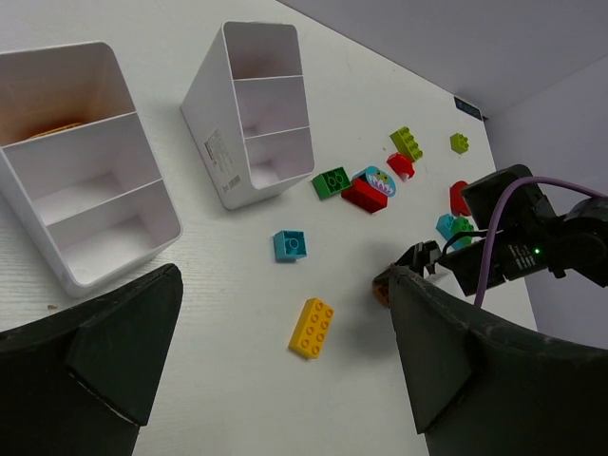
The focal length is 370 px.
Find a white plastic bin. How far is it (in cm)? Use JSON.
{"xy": [262, 123], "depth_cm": 48.2}
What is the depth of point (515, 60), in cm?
77.0
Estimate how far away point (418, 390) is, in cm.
11.1
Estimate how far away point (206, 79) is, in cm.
37.8
